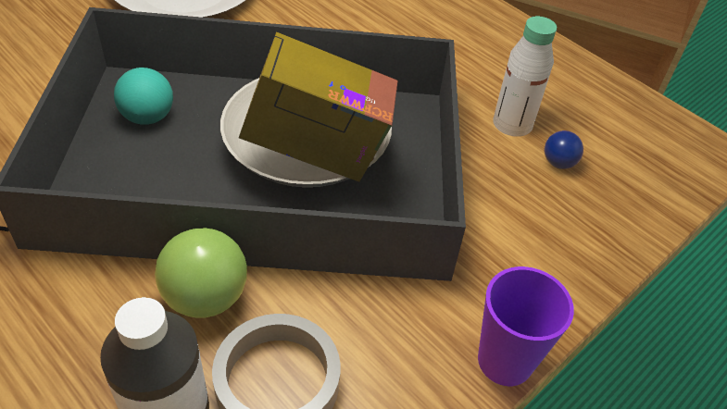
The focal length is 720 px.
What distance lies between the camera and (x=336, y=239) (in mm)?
607

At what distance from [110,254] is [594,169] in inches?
19.03

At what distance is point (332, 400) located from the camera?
54.2cm

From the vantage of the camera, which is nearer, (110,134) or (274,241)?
(274,241)

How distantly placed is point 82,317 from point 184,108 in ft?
0.861

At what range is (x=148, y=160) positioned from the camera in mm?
714

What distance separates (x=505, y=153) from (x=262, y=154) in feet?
0.830

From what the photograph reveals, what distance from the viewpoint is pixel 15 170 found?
1.999 feet

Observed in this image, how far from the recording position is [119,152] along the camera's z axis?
28.32 inches

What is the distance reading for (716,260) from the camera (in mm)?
1913

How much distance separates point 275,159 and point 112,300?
0.207 m

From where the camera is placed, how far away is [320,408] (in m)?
0.530

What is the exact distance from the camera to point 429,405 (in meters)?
0.563

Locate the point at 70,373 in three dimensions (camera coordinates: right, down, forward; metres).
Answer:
(-0.225, 0.130, 0.562)

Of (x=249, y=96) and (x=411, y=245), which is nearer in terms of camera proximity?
(x=411, y=245)

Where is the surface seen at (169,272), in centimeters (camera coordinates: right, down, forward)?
(-14.9, 5.2, 55.8)

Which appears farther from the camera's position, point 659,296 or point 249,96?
point 659,296
